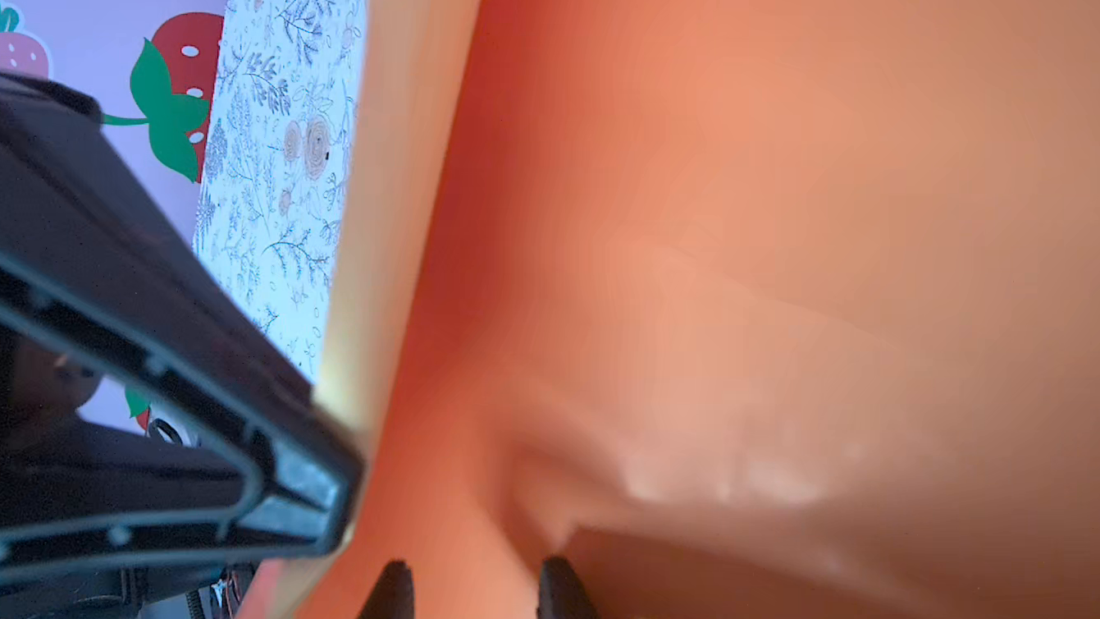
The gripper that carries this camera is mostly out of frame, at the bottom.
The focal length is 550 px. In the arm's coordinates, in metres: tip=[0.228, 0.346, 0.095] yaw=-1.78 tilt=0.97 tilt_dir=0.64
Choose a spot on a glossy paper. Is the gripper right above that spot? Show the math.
Glossy paper: at (807, 141)
Spot straight below the gripper: (536, 576)
Offset right in the image: about 0.057 m
Offset up in the image: about 0.060 m
Image right, in the arm's axes = (cos(yaw), sin(yaw)) = (cos(-1.78), sin(-1.78)) = (-0.208, -0.978)
Image up, in the arm's axes = (-sin(yaw), cos(yaw)) = (0.978, -0.208)
Move = offset right * image right + offset up * image up = 0.057 * (-0.208, -0.978) + 0.060 * (0.978, -0.208) = (0.047, -0.068) m
Target = tip + move = (0.228, 0.346) + (0.047, -0.068) = (0.275, 0.278) m
Distance to move = sqrt(0.047^2 + (-0.068)^2) = 0.083 m
Lined up (within 0.02 m)? 0.083 >= 0.02, so no
